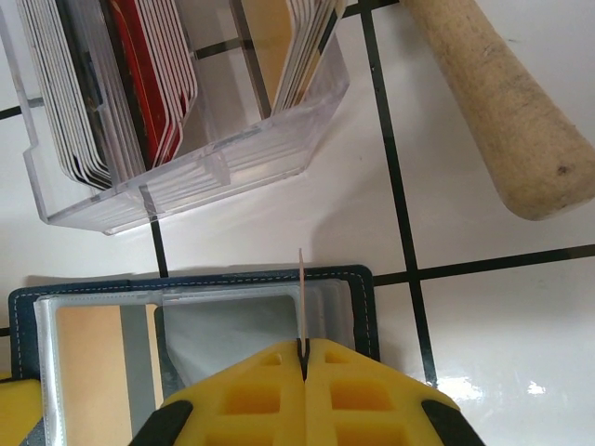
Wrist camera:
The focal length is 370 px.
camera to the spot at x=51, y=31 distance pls It's about 9.6 centimeters away.
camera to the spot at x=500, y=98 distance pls It's about 9.2 centimeters away.
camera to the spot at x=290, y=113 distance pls It's about 8.0 centimeters away.
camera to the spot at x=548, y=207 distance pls It's about 8.6 centimeters away.
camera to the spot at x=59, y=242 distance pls It's about 16.4 centimeters away.
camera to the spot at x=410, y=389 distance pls It's about 6.6 centimeters away.
